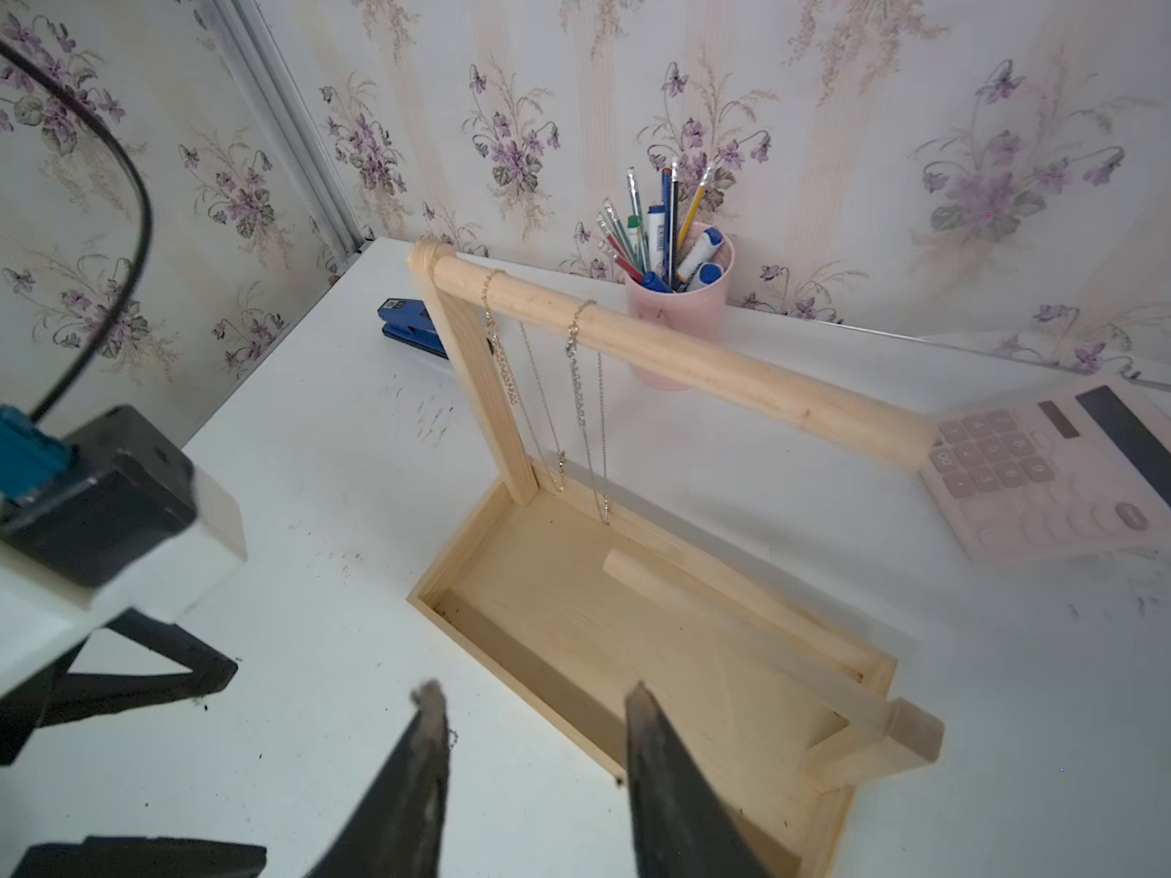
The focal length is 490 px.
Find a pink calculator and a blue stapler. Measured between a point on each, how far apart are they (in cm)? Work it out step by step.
Pink calculator: at (1070, 470), depth ≈ 35.6 cm
Blue stapler: at (402, 312), depth ≈ 57.2 cm
Gap in the image plane ≈ 56.2 cm
Depth gap = 57.2 - 35.6 = 21.6 cm
Straight-line distance = √(gap in the image plane² + depth gap²) = √(56.2² + 21.6²) = 60.2 cm
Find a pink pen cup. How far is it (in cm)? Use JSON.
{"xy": [689, 312], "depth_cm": 41.3}
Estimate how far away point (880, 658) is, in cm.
30.5
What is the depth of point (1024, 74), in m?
0.338
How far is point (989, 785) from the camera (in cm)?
29.2
